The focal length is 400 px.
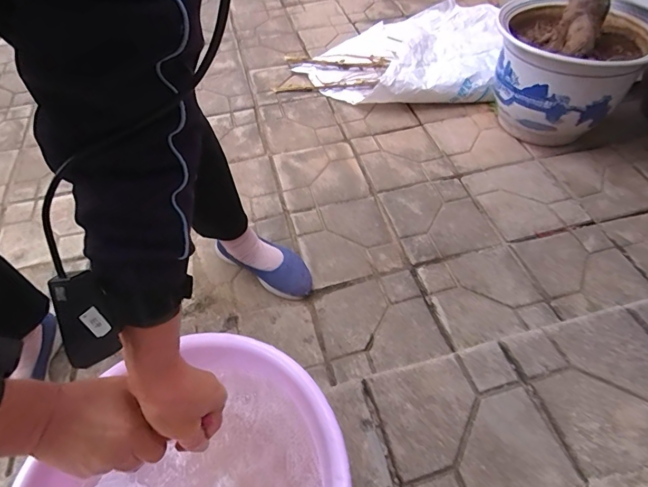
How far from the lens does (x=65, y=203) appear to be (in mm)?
1038

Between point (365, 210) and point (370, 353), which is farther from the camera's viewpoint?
point (365, 210)

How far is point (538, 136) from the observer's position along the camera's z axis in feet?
3.65

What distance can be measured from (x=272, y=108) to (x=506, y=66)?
0.70 meters

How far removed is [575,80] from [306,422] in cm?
92.1

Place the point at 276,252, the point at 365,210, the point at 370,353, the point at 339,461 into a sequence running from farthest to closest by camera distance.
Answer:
the point at 365,210 → the point at 276,252 → the point at 370,353 → the point at 339,461

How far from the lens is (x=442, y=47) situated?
141.0 cm

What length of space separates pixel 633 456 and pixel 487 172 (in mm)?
722

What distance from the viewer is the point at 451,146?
1.17m

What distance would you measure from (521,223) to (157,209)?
90.8 cm

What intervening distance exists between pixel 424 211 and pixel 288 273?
393 millimetres

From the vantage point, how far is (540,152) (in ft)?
3.81

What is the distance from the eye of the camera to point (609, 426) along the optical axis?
58.0cm

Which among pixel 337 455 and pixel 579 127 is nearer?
pixel 337 455

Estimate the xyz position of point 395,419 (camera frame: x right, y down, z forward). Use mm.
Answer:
(105, 256, 599)

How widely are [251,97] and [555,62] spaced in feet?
2.97

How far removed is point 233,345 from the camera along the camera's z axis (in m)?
0.54

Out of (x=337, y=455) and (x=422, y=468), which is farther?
(x=422, y=468)

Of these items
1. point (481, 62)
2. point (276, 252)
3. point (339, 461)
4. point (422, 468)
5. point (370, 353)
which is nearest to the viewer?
point (339, 461)

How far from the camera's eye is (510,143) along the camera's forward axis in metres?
1.18

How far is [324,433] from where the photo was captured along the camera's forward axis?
0.47 metres

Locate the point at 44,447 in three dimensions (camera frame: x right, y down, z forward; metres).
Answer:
(-0.232, 0.168, 0.335)

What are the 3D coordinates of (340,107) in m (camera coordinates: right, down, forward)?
(0.055, -0.445, 1.284)
